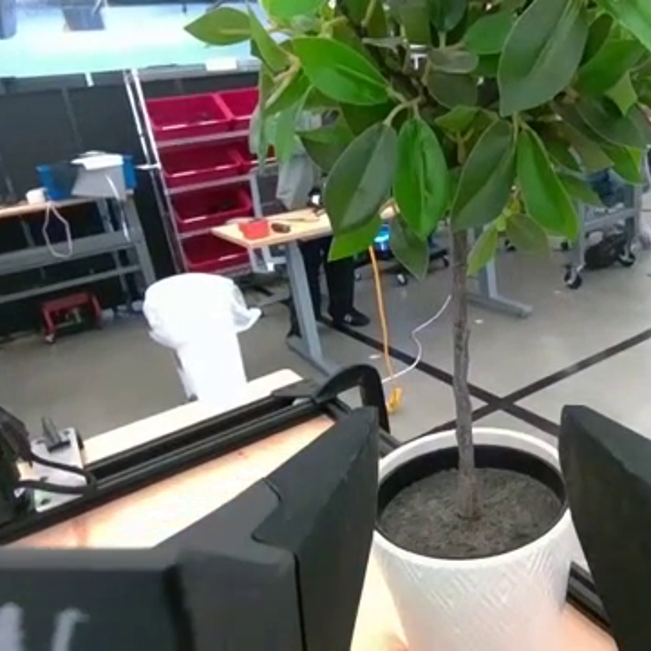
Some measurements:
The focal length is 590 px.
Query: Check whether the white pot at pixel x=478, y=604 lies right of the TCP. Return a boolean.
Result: true
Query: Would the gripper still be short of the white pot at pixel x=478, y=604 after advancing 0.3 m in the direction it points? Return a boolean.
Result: false
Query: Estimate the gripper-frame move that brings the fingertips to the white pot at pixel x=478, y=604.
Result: right 0.024 m; down 0.184 m; forward 0.136 m
